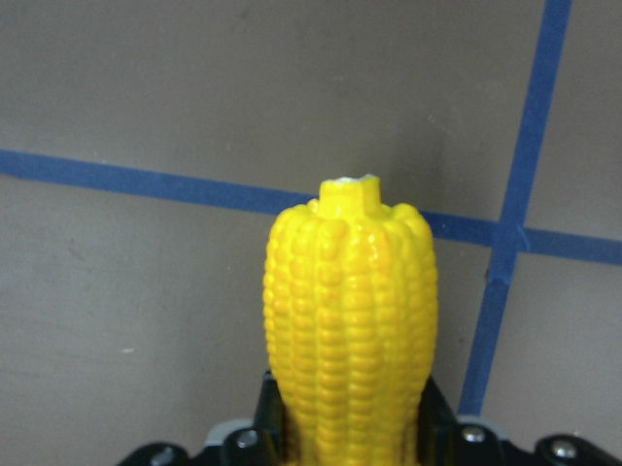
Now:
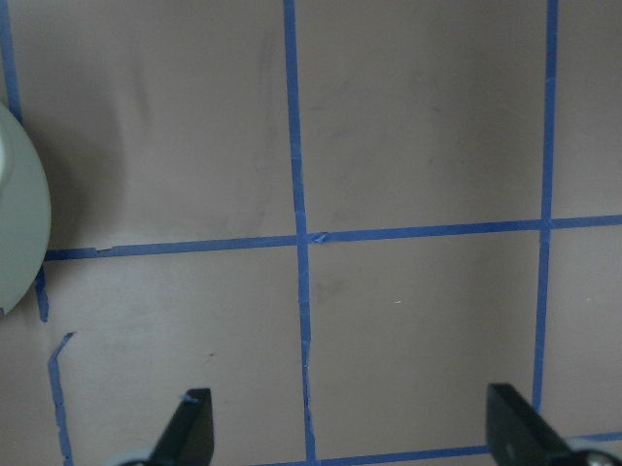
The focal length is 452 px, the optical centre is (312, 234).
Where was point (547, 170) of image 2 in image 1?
[537, 104]
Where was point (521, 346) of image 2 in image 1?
out of view
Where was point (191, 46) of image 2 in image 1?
out of view
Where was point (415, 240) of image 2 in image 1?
[183, 210]
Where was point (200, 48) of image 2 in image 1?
out of view
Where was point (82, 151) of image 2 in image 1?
out of view
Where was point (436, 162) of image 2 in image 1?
[261, 24]
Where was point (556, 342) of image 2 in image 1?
out of view
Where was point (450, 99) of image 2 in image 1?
out of view
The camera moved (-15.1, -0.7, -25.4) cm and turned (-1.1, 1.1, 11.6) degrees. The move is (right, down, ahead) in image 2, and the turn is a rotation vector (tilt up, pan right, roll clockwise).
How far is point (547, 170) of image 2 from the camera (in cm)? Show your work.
Match in image 1: (537, 104)
Lens distortion: small
Corrected for the turn = (537, 104) rotated by (1.1, -1.1, -11.6) degrees = (496, 54)
Parallax in y = 54 - 170 = -116 px
Pixels from centre = 54 - 234 = -180 px
Depth = (focal length × move down - pixels from centre × move ahead) / parallax = (452 × (-0.7) - (-180) × (-25.4)) / (-116) = (-316.4 - 4572) / (-116) = -4888.4 / (-116) = 42.1 cm
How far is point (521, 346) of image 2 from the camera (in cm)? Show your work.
Match in image 1: out of view, so can't triangulate
Estimated depth ≈ 45.1 cm
